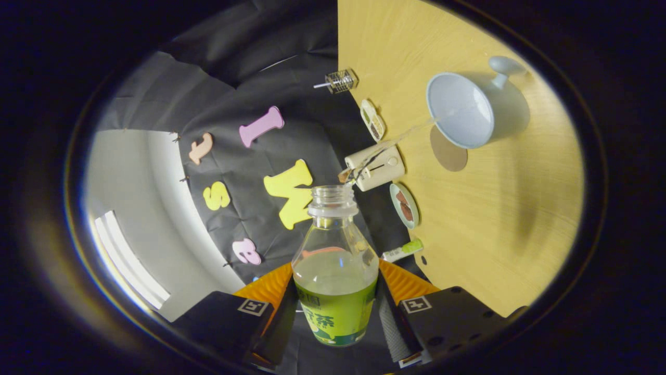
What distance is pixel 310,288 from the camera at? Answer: It's roughly 9 cm from the lens.
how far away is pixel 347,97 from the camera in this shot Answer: Somewhere near 71 cm.
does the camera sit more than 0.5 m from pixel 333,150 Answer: yes
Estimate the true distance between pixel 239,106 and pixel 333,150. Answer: About 71 cm, straight-line.
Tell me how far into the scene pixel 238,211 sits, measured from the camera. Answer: About 93 cm from the camera.
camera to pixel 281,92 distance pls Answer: Pixel 281,92 sits about 74 cm away.
